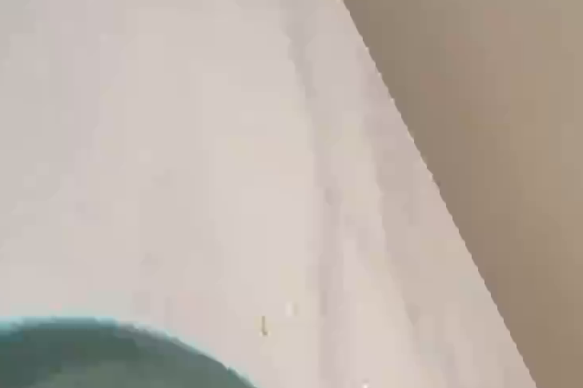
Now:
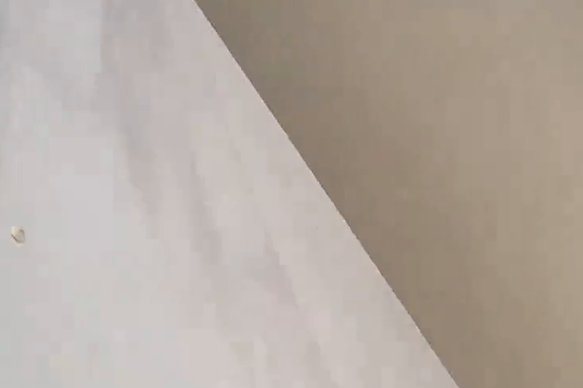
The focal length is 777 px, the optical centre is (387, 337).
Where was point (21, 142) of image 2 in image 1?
[357, 306]
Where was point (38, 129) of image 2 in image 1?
[362, 291]
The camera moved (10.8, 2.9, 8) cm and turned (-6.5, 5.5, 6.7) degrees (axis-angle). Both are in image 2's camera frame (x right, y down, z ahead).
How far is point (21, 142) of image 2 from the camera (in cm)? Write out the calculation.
Match in image 1: (357, 306)
Lens distortion: too large to triangulate
Estimated depth: about 35.3 cm
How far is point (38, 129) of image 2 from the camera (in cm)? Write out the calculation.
Match in image 1: (362, 291)
Lens distortion: too large to triangulate
Estimated depth: about 37.3 cm
